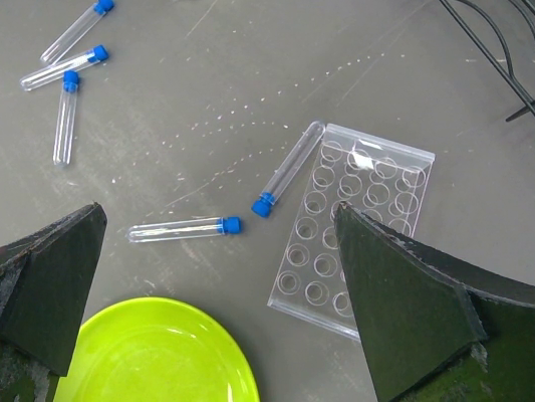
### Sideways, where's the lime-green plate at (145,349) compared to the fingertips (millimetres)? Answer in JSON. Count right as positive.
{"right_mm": -57}

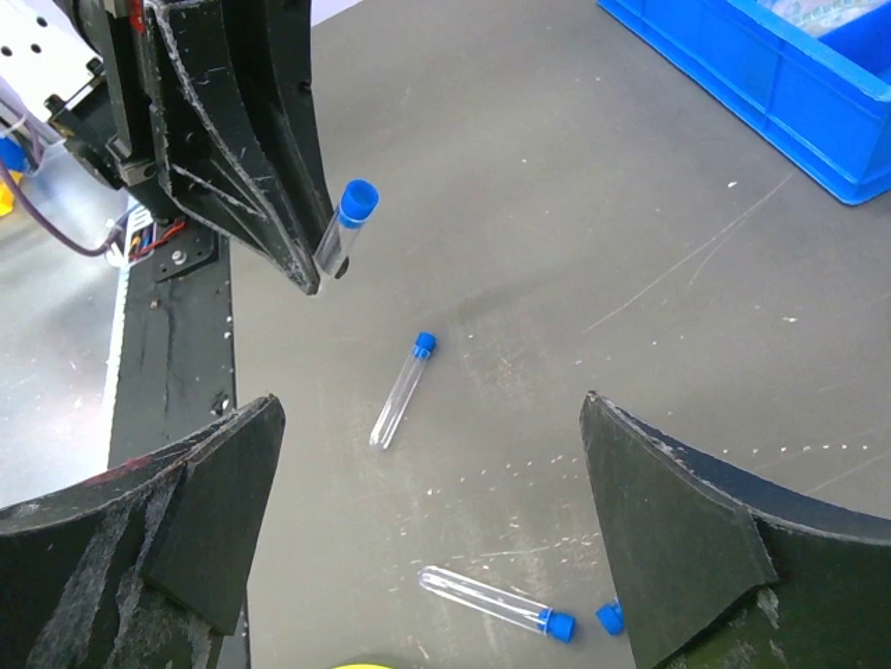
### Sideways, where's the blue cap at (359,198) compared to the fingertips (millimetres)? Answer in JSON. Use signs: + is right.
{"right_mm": -27}

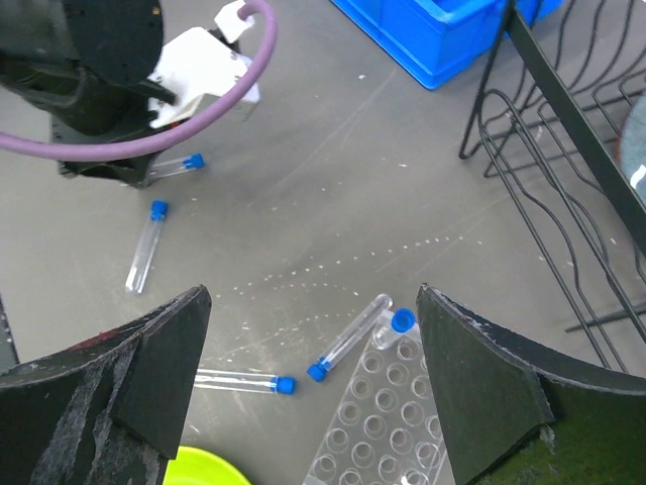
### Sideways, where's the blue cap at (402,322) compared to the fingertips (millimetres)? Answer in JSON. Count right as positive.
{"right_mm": 50}

